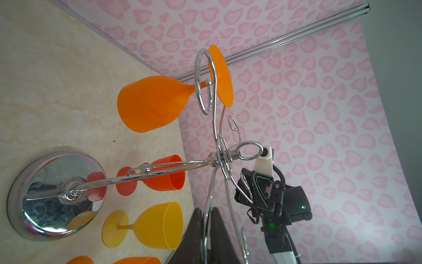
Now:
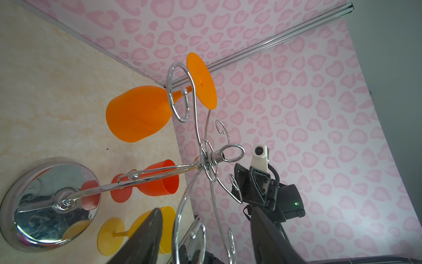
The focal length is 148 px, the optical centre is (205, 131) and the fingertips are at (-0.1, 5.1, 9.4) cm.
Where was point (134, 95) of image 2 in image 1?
[148, 84]
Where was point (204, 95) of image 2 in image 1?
[221, 90]
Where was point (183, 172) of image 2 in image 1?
[194, 168]
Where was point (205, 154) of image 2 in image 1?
[220, 151]
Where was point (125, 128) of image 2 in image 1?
[137, 118]
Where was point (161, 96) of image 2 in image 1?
[175, 87]
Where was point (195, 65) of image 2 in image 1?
[215, 58]
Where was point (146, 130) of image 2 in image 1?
[157, 122]
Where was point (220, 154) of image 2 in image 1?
[236, 151]
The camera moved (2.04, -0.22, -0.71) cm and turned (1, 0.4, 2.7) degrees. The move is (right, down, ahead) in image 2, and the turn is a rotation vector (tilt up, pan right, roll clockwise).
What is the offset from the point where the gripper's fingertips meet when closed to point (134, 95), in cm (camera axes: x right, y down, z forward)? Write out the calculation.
Match in image 1: (148, 84)
Lens distortion: small
Corrected for the turn = (148, 84) rotated by (-1, -0.4, -2.7) degrees = (145, 89)
Shift in x = 145 − 134 = 11 px
Pixels from centre = 145 − 205 = -60 px
Depth = (focal length × move right − pixels from centre × move ahead) ÷ shift = (148 × 2.04 − (-60) × (-0.71)) ÷ 11 = (301.92 − 42.6) ÷ 11 = 259.32 ÷ 11 = 23.6 cm
Right of the camera ≈ -11.2 cm
Down from the camera ≈ -5.5 cm
From the fingertips = (right, down, depth) − fingertips = (-11.2, -5.5, 23.6) − (-0.1, 5.1, 9.4) = (-11.1, -10.6, 14.2) cm
Between the fingers? no
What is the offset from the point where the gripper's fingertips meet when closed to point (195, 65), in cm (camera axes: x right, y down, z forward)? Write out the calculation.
Match in image 1: (215, 58)
Lens distortion: small
Corrected for the turn = (215, 58) rotated by (-1, -0.4, -2.7) degrees = (211, 61)
Shift in x = 211 − 195 = 16 px
Pixels from centre = 211 − 205 = 6 px
Depth = (focal length × move right − pixels from centre × move ahead) ÷ shift = (148 × 2.04 − 6 × (-0.71)) ÷ 16 = (301.92 − (-4.26)) ÷ 16 = 306.18 ÷ 16 = 19.1 cm
Right of the camera ≈ -1.3 cm
Down from the camera ≈ -8.0 cm
From the fingertips = (right, down, depth) − fingertips = (-1.3, -8.0, 19.1) − (-0.1, 5.1, 9.4) = (-1.2, -13.1, 9.7) cm
Between the fingers? no
